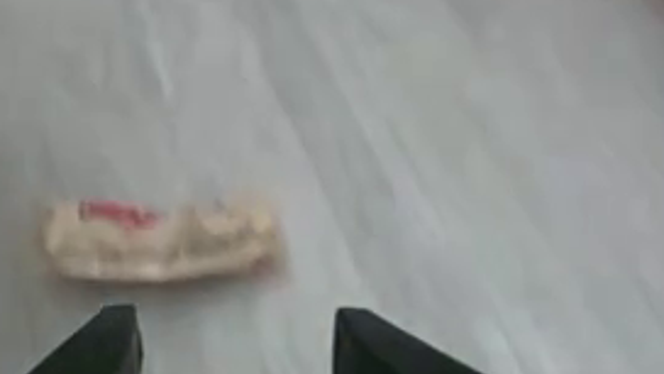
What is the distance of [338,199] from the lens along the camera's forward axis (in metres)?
0.240

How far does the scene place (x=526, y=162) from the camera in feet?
0.777

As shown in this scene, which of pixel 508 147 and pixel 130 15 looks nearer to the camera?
pixel 508 147

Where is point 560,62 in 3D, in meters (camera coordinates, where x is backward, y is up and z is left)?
(-0.248, 0.036, -0.063)

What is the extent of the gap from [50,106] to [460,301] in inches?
6.06

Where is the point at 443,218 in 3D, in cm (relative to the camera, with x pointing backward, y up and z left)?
(-23.3, -0.9, -2.9)

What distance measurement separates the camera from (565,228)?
0.227m

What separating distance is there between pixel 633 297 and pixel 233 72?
5.27 inches

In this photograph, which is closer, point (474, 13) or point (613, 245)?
point (613, 245)

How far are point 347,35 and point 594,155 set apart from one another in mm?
82

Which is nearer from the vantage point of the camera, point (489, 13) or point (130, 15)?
point (489, 13)

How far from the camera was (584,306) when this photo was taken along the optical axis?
21.8 cm

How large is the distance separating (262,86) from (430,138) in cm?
5.6

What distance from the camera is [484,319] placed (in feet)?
0.721

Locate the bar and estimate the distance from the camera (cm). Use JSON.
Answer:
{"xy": [164, 243], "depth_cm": 23.1}

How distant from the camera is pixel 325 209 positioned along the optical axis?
0.240m

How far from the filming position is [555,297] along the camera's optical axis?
8.67 inches

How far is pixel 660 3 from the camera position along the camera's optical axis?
251 mm
